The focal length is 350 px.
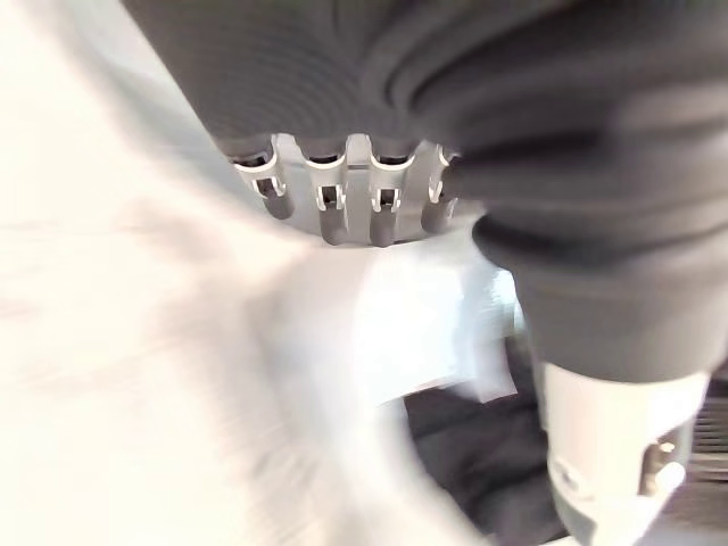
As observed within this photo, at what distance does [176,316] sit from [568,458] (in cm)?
21.7

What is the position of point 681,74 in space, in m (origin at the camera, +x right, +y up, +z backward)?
(0.035, 0.025, -0.040)

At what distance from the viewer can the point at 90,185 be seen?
0.212m

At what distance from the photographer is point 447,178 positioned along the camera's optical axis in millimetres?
75

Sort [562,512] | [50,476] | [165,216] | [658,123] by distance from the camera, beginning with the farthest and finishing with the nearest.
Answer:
[165,216] → [50,476] → [562,512] → [658,123]

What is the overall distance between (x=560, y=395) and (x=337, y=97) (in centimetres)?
8.6

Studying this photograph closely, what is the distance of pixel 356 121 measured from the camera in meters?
0.075

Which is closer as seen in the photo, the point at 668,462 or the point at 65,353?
the point at 668,462

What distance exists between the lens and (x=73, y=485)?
0.612 ft

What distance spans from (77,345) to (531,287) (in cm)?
23.7

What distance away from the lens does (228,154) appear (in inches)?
4.31

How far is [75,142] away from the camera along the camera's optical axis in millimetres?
211

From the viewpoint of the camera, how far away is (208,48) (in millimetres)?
62

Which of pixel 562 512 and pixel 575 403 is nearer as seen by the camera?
pixel 575 403

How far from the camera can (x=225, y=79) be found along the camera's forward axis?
0.068 meters

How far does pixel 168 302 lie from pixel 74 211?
7.3cm

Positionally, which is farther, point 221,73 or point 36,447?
point 36,447

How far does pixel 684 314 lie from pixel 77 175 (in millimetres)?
282

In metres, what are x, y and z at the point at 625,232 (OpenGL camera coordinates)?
(0.038, 0.009, -0.053)

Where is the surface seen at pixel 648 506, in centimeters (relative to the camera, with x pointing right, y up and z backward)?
(7.6, -5.9, -9.8)

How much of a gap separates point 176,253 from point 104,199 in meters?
0.050

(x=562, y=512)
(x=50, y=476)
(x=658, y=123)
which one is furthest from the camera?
(x=50, y=476)

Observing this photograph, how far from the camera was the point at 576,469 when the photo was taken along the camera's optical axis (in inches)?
3.97
